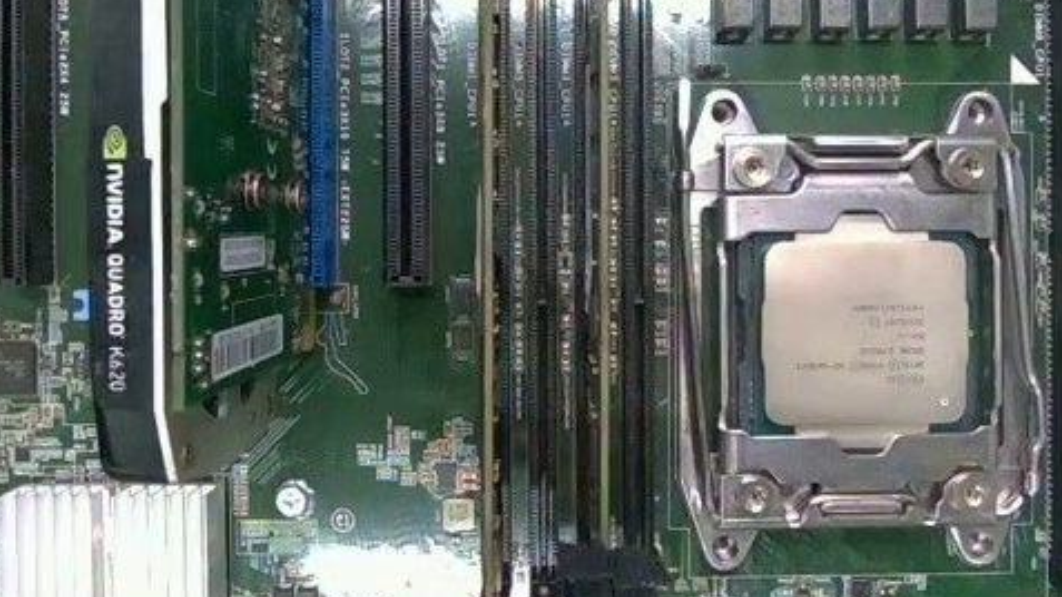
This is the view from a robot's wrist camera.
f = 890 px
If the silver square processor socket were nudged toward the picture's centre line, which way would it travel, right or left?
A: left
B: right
A
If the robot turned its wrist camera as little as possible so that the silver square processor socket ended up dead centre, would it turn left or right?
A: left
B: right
B
